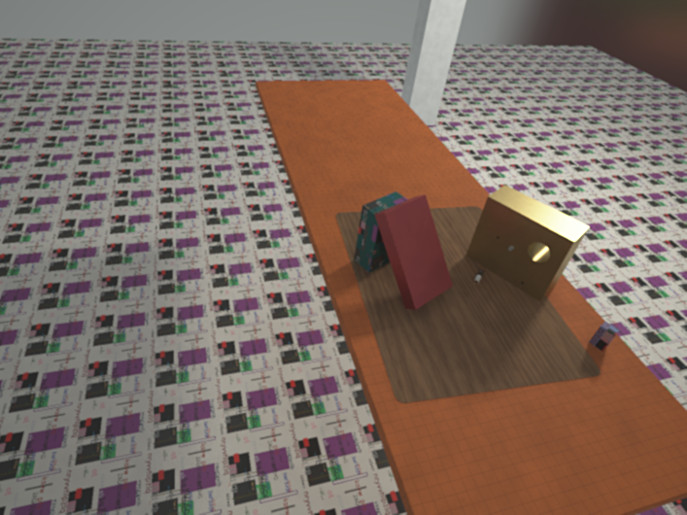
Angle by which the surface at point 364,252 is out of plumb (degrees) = 0
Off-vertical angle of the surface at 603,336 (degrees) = 0
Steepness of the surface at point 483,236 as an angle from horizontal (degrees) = 90
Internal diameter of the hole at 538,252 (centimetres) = 5
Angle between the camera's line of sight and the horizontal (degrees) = 41
